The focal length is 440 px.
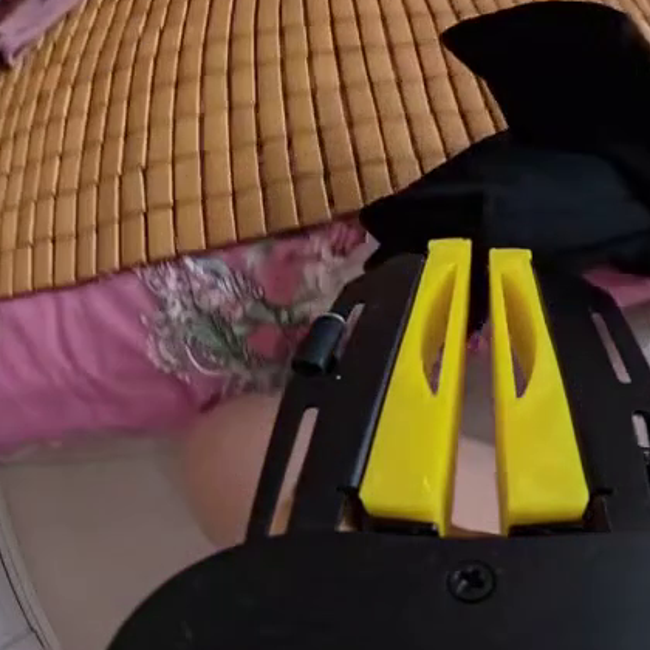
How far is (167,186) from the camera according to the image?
1.241 feet

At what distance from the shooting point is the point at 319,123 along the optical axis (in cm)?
37.1

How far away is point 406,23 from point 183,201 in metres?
0.286

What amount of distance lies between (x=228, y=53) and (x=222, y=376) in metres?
0.312

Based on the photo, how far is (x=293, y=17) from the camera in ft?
1.304

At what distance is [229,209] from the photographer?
37.0cm

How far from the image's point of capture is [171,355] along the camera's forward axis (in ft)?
1.211

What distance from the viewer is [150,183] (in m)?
0.381

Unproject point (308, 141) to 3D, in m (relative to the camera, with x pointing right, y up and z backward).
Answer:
(-0.021, 0.158, -0.369)

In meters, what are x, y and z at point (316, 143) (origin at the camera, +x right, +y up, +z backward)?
(-0.014, 0.156, -0.367)

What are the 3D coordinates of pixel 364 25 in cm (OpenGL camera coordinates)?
(2.1, 30.4, -38.5)

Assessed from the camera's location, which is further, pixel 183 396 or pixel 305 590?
pixel 183 396

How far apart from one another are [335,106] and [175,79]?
175 mm

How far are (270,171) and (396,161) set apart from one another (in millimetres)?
111

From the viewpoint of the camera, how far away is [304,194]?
1.184ft

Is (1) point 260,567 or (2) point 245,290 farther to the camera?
(2) point 245,290

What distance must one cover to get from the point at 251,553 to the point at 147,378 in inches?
13.49

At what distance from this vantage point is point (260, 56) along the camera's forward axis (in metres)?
0.392

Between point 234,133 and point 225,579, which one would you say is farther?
point 234,133

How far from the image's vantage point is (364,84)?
0.372 metres

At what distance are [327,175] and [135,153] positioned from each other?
19.1 cm
